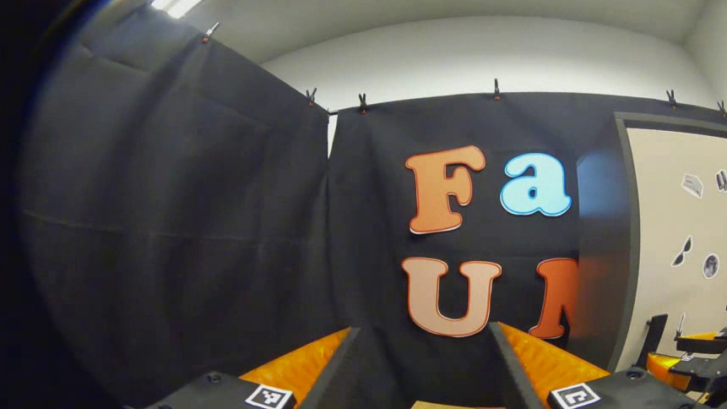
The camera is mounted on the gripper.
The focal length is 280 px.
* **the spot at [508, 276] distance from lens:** 68.8 centimeters.
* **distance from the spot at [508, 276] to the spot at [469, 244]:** 17.0 centimeters.
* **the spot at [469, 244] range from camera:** 77.7 centimeters.
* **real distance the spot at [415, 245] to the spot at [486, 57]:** 143.6 centimeters.
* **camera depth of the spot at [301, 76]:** 205.0 centimeters.
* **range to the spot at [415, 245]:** 87.3 centimeters.
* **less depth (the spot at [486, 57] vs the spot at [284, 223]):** The spot at [284, 223].
